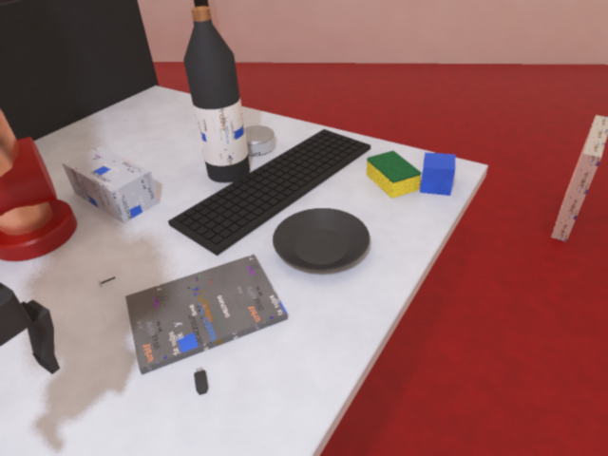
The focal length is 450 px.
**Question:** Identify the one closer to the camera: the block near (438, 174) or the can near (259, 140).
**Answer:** The block.

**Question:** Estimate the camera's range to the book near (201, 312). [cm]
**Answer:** 62.0 cm.

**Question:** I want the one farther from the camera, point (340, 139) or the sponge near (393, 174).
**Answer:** Point (340, 139).

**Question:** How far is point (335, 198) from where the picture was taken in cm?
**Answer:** 83.9 cm.

